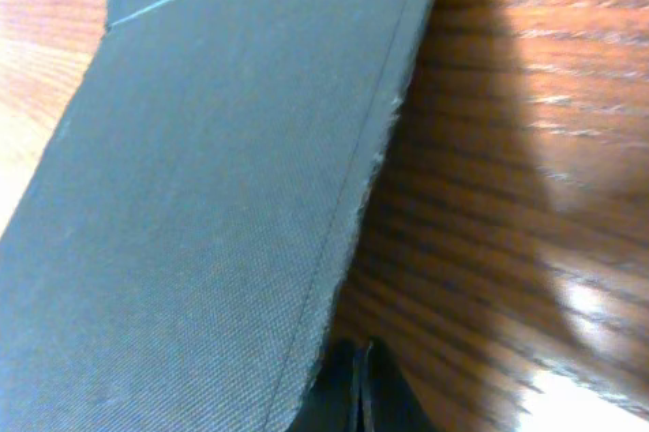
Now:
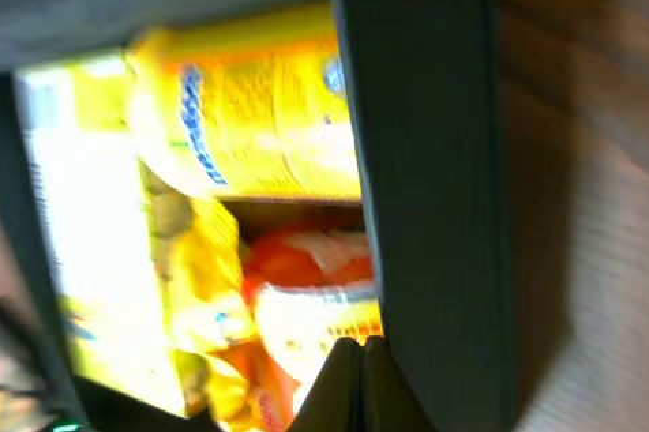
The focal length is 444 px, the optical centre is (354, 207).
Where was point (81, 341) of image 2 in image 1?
out of view
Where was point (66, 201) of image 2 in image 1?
out of view
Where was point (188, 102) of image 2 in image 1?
out of view
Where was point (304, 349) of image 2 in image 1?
out of view
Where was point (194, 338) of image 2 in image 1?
out of view
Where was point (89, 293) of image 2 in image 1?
out of view
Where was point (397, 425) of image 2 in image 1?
on the gripper
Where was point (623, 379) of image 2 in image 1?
out of view
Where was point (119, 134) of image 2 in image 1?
out of view
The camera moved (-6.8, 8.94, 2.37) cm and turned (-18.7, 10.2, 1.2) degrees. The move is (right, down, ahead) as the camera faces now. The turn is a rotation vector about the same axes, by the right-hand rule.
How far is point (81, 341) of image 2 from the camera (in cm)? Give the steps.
In image 1: out of view, so can't triangulate
Depth: about 21.2 cm
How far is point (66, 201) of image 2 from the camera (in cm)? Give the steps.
In image 1: out of view, so can't triangulate
Depth: about 18.6 cm
